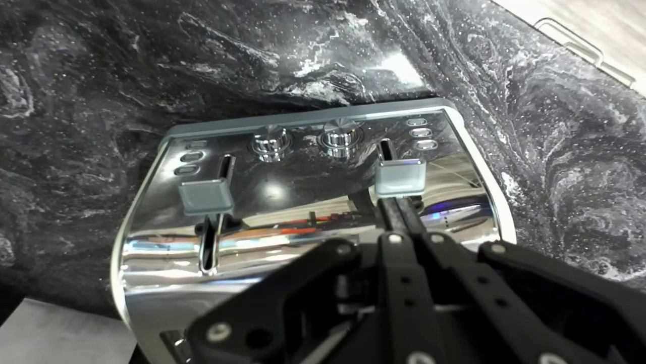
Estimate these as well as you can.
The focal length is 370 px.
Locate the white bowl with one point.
can't see any white bowl
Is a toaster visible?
yes
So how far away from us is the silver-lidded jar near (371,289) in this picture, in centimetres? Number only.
not found
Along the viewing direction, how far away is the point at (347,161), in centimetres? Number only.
28.1
